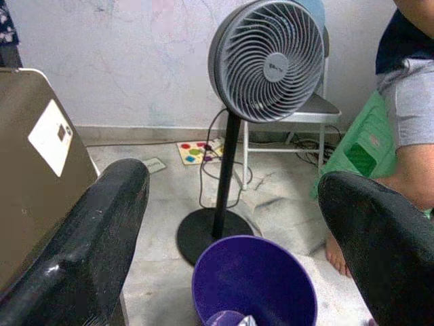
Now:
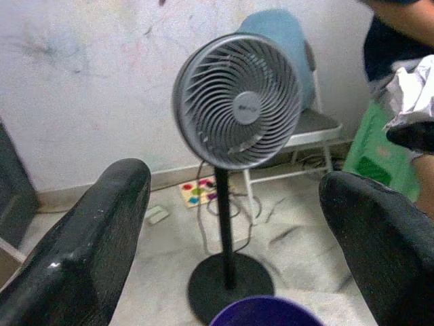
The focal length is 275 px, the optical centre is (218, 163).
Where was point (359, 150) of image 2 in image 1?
[352, 137]
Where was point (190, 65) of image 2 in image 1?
[236, 17]
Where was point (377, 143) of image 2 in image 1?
[370, 132]
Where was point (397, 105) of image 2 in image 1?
moved
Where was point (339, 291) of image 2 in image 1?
[309, 255]
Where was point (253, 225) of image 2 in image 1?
[243, 189]
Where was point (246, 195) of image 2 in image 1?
[240, 162]
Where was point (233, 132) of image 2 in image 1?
[259, 87]
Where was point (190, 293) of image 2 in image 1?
[179, 236]
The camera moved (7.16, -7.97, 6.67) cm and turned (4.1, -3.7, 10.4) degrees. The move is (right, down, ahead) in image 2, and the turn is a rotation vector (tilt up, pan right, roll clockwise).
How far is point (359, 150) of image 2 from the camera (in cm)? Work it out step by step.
Same point in image 1: (352, 137)
Lens distortion: small
Corrected for the turn = (352, 137) rotated by (-4.1, 3.7, -10.4) degrees = (368, 130)
Disparity in y = 130 - 150 = -20 px
Pixels from centre = 130 - 163 = -33 px
Depth = (focal length × move down - pixels from centre × move ahead) / disparity = (275 × (-7.97) - (-33) × 6.67) / (-20) = (-2191.75 - (-220.11)) / (-20) = -1971.64 / (-20) = 98.6 cm
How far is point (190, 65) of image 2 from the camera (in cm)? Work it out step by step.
Same point in image 1: (236, 17)
Lens distortion: small
Corrected for the turn = (236, 17) rotated by (-4.1, 3.7, -10.4) degrees = (229, 38)
Disparity in x = 229 - 190 = 39 px
Pixels from centre = 229 - 218 = 11 px
Depth = (focal length × move right - pixels from centre × move ahead) / disparity = (275 × 7.16 - 11 × 6.67) / 39 = (1969 - 73.37) / 39 = 1895.63 / 39 = 48.6 cm
